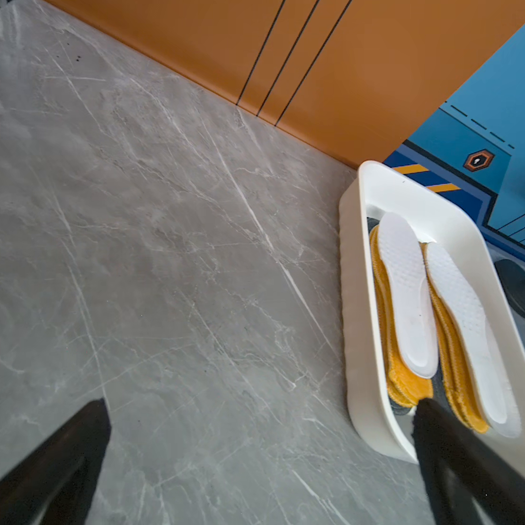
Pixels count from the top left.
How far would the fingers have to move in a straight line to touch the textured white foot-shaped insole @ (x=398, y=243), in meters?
Estimated at 0.387 m.
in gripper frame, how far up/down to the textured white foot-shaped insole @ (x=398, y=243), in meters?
The gripper should go 0.114 m down.
